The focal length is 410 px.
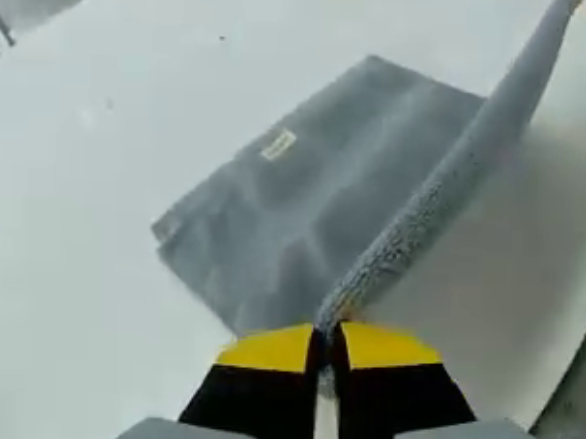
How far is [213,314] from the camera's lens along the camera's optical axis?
32.5 centimetres

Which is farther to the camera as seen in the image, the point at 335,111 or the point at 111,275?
the point at 335,111

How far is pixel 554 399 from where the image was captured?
23.0 centimetres

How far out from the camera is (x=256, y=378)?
0.289 feet

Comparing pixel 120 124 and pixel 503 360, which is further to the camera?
pixel 120 124

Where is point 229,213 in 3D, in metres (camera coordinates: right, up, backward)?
(-0.059, 0.004, -0.374)

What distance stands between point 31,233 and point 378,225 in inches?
15.34

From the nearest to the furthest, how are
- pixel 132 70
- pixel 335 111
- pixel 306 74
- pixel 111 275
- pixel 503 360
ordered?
pixel 503 360 < pixel 111 275 < pixel 335 111 < pixel 306 74 < pixel 132 70

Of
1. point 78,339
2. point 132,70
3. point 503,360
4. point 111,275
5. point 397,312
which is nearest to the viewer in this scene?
point 503,360

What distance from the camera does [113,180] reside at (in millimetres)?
440

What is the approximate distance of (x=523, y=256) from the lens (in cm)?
29.4

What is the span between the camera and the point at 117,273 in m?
0.365

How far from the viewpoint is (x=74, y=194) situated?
0.440 metres

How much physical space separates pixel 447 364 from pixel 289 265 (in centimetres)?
14.6

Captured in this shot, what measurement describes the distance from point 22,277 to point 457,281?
43.4 centimetres

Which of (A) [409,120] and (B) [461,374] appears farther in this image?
(A) [409,120]

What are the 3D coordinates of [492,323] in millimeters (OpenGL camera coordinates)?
(142, -83, -272)

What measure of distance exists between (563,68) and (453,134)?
0.203m

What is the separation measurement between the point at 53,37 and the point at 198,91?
1.863 feet

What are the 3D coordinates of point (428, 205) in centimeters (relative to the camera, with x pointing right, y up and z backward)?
(4.7, 0.4, -13.8)

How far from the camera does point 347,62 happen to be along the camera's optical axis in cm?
48.4

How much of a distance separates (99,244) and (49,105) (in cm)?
35.1

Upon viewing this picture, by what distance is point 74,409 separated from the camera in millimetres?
291
